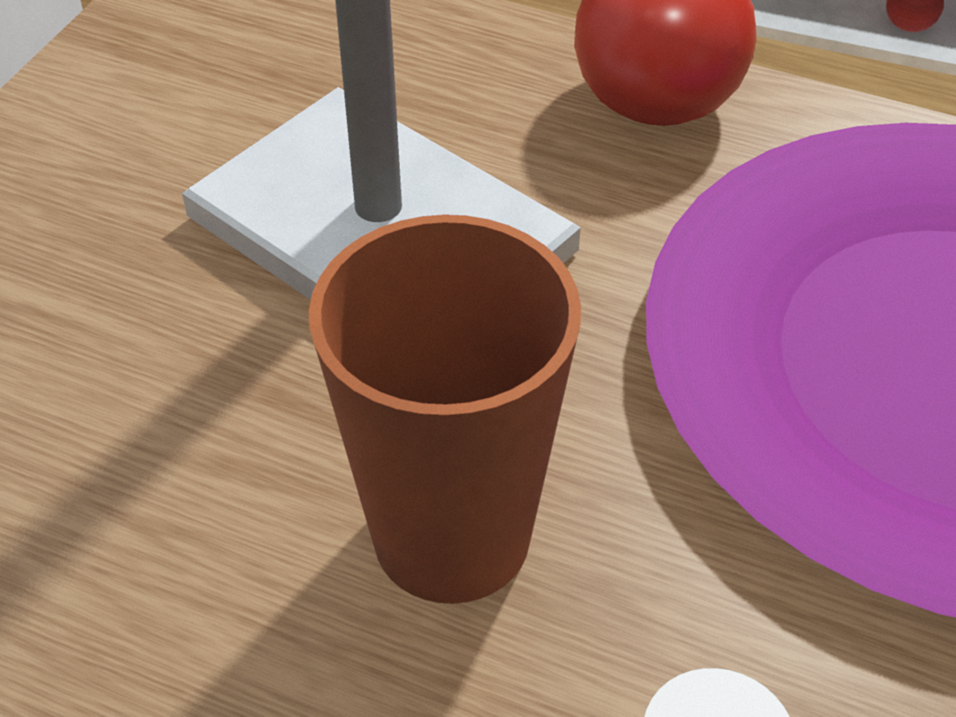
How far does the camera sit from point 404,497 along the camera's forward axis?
0.36 meters

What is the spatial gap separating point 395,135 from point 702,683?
0.21m

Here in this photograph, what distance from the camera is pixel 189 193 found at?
1.632 feet

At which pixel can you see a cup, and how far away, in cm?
(447, 346), 39.4 cm

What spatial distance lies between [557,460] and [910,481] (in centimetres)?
10.7

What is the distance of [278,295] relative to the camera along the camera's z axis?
1.588 feet

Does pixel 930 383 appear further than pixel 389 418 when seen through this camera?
Yes

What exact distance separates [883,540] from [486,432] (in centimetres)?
14.0

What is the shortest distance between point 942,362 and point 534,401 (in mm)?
187

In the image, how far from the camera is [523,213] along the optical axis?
48.9cm

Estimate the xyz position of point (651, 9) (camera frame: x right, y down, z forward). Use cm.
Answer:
(6.1, -12.3, 49.6)

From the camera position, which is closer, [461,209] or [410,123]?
[461,209]

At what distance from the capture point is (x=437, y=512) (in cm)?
36.0

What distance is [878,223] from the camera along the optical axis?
49.8 cm

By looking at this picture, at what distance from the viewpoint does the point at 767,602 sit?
0.40 metres

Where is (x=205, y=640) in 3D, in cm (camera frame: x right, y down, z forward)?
(-7.7, 8.0, 39.7)

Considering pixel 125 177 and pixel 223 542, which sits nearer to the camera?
pixel 223 542

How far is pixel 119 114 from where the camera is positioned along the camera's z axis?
1.797 feet
